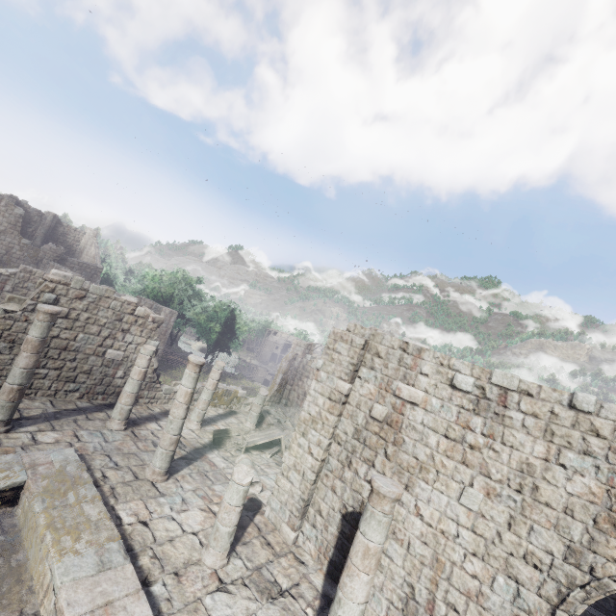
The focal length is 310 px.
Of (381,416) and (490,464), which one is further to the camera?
(381,416)

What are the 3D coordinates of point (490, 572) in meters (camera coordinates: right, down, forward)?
(3.91, 5.67, 6.61)

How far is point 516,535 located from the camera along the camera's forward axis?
21.5 feet

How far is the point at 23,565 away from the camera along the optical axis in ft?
20.0

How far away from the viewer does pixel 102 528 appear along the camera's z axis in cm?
683

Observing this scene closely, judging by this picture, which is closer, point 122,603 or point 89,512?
point 122,603

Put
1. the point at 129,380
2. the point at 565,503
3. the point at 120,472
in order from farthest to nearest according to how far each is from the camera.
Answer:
the point at 129,380, the point at 120,472, the point at 565,503

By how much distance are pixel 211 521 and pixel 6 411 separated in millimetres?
7025

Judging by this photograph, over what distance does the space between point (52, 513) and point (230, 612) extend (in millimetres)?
4399

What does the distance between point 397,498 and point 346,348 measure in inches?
186

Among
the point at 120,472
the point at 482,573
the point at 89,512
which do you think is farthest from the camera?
the point at 120,472

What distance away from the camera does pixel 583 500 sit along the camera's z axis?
6.12 meters

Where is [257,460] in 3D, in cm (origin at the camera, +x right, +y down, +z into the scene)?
(-226, 683, 1378)

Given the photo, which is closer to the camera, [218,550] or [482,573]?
[482,573]

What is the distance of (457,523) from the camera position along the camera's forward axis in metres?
7.18

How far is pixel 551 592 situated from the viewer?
601 centimetres

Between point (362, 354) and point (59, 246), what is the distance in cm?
4307

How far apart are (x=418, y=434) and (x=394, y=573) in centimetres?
333

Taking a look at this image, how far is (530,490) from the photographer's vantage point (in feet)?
21.7

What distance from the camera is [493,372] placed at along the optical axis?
7621 mm

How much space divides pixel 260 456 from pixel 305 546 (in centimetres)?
554

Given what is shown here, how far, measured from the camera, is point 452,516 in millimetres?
7262

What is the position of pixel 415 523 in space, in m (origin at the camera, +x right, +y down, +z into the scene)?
(2.67, 5.34, 7.65)
